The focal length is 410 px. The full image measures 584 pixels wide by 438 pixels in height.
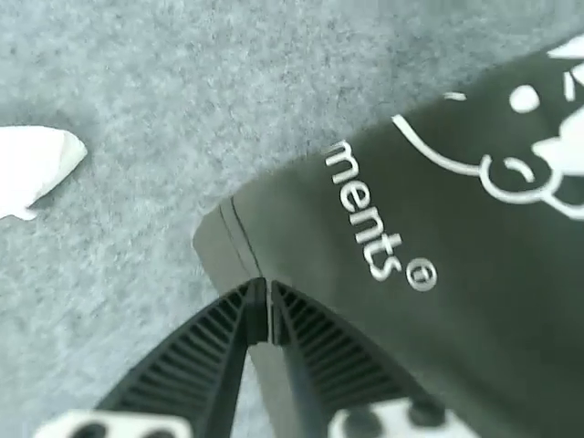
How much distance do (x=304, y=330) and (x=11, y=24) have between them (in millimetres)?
264

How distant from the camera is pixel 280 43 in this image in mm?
211

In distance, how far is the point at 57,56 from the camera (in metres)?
0.24

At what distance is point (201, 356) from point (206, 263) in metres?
0.11

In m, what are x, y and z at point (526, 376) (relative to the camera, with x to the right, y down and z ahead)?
(0.094, 0.063, 0.165)

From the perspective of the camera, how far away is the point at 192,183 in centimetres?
21.5

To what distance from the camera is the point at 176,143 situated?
0.716 ft

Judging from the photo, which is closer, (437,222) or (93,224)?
(437,222)

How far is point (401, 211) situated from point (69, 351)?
0.19 metres

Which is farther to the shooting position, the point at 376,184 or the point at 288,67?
the point at 288,67

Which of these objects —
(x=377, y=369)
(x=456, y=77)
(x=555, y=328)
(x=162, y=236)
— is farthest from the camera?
(x=162, y=236)

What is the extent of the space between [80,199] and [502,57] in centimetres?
22.5

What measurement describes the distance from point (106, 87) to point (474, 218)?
0.20 metres

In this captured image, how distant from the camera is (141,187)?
22.0 cm

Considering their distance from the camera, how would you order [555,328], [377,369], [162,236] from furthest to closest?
[162,236] → [555,328] → [377,369]

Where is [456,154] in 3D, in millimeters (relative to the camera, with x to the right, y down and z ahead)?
(72, -28, 178)

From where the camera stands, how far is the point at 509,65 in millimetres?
188

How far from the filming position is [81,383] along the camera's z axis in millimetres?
218

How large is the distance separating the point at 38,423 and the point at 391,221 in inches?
8.44

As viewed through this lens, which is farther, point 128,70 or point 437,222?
point 128,70

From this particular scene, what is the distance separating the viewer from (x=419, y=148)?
18.0 cm

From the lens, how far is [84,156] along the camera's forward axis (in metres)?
0.23

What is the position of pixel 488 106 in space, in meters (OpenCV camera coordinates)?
(0.088, -0.051, 0.184)
